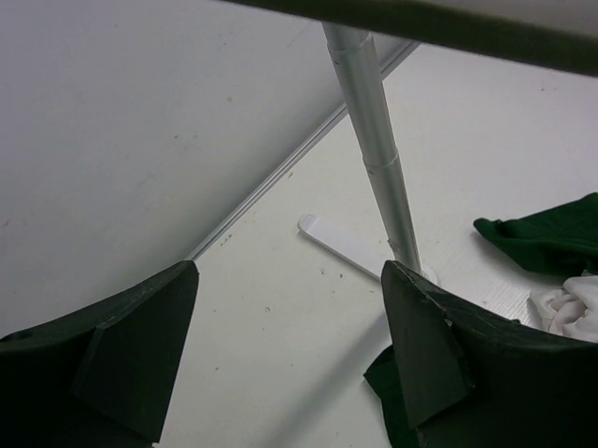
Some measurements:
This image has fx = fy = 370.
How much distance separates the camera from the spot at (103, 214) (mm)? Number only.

503

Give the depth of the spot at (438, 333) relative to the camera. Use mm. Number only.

87

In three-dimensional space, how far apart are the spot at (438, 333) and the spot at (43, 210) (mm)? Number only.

511

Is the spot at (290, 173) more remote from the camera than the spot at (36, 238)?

yes

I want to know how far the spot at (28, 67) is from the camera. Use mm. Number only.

379

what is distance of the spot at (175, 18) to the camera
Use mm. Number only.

450

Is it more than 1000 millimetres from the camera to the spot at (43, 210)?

no

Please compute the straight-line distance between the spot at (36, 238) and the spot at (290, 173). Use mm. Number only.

371

